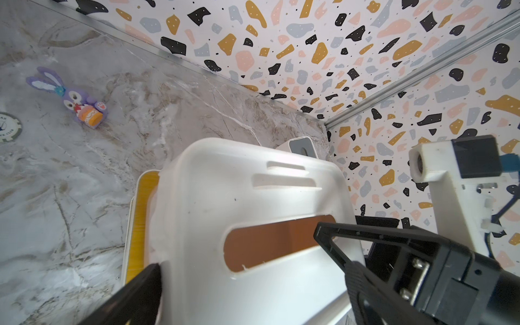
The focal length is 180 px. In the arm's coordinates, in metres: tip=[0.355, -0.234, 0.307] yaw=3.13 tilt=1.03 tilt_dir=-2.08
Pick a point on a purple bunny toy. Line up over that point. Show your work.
Purple bunny toy: at (91, 112)
Spot straight below the gripper: (149, 255)
Error right in the image ~ -0.124 m
Error up in the image ~ 0.194 m
Image right, in the arm's axes = (cos(yaw), sin(yaw)) = (cos(3.13), sin(3.13)) = (-1.000, 0.012)
Image up, in the arm's axes = (-sin(yaw), cos(yaw)) = (-0.012, -1.000)
Move = error right * image right + error up * image up = -0.124 * (-1.000, 0.012) + 0.194 * (-0.012, -1.000) = (0.122, -0.195) m
New position = tip + move = (0.355, -0.234) + (0.122, -0.195) = (0.477, -0.429) m
Length of the move = sqrt(0.122**2 + (-0.195)**2) = 0.230 m
Lined up already (within 0.02 m)? 0.230 >= 0.02, so no
